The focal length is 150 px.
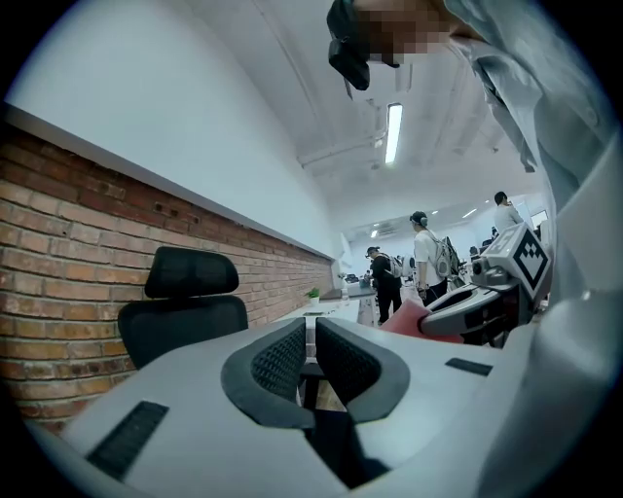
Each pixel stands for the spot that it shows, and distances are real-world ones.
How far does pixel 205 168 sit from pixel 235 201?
24.3 cm

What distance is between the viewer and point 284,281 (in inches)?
55.51

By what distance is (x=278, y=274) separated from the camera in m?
1.333

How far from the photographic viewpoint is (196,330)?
46.3cm

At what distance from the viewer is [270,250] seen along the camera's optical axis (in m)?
1.279

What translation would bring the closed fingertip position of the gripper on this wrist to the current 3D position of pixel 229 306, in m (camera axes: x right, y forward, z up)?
(-0.427, 0.535, -0.243)

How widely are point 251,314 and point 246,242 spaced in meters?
0.510

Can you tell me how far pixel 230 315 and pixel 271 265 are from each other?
64.3 cm

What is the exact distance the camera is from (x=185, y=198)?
0.554 metres

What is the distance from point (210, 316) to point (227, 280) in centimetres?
18.9

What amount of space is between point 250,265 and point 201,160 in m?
0.721

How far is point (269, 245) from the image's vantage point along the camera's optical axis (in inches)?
50.25

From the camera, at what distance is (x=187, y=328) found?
433 mm

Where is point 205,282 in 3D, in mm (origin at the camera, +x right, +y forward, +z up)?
(-427, 500, -139)

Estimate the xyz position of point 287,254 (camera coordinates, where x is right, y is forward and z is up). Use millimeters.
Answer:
(-278, 1574, -72)

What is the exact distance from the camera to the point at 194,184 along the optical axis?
0.522 m

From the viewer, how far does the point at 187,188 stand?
49.2cm

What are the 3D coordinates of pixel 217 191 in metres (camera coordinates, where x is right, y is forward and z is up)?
(-0.494, 0.653, 0.294)

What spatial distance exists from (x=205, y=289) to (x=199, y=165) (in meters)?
0.573
